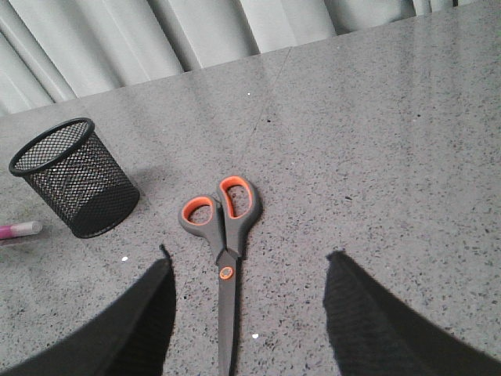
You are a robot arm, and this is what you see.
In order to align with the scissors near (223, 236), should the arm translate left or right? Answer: Left.
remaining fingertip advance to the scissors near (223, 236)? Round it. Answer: Still 8 inches.
